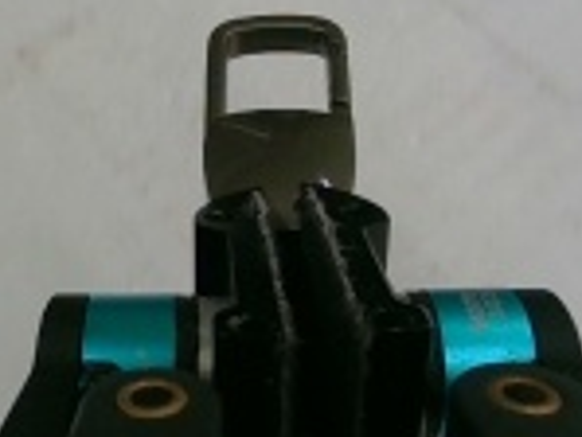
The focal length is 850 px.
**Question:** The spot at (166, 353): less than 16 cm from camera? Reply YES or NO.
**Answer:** YES

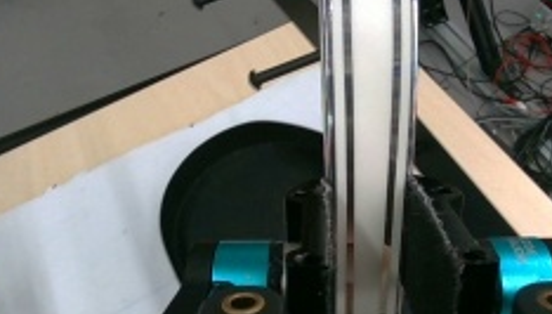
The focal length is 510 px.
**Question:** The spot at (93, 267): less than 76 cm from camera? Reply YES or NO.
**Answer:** YES

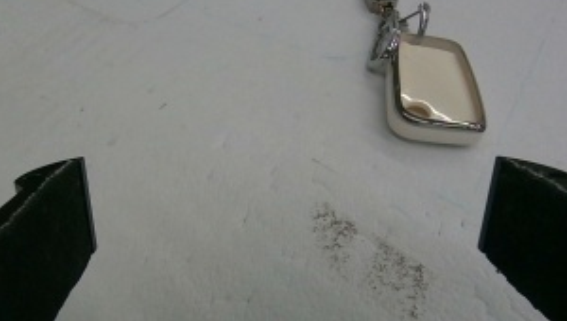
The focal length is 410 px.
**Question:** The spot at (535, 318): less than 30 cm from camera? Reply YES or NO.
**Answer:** YES

